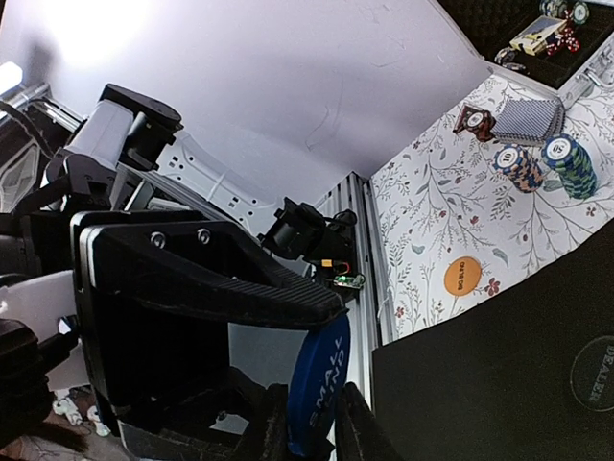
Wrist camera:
Depth reading at the card deck at (528, 119)?
It's 33.6cm away.
Could you figure out which of the point at (146, 101) and the point at (384, 19) is farther away?
The point at (384, 19) is the more distant one.
distance the open case at (547, 39) and the point at (146, 101)
Estimated: 59.6cm.
